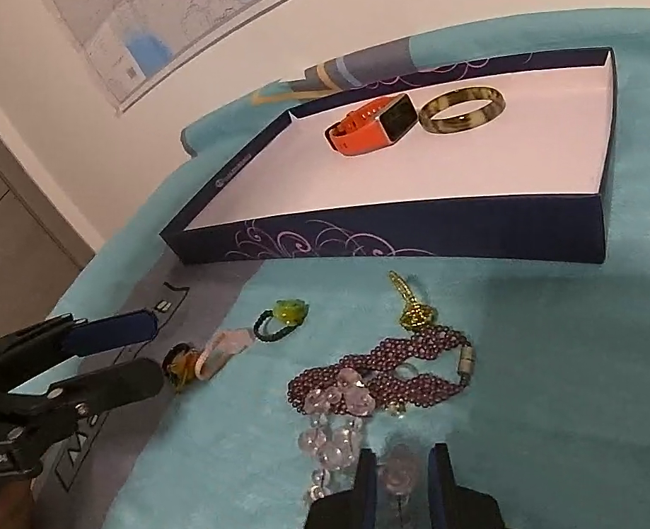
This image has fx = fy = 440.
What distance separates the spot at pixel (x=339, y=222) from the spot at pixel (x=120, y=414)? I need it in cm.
17
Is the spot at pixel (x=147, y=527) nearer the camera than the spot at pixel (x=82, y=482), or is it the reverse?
spot at pixel (x=147, y=527)
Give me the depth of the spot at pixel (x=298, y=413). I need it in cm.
16
